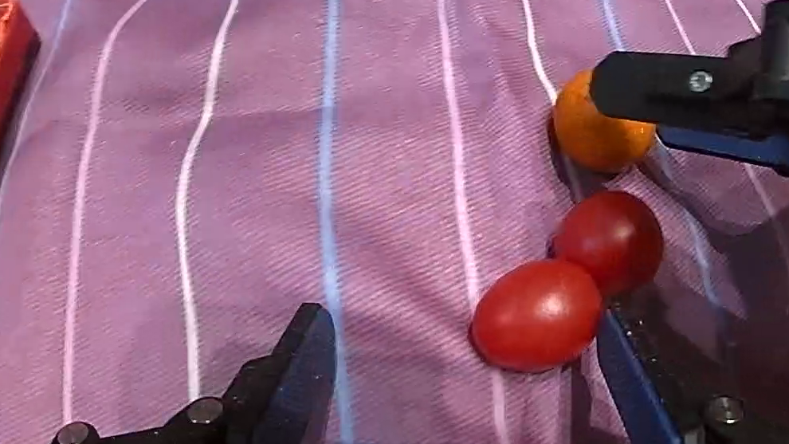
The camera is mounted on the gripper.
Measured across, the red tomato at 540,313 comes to 3.4 cm.
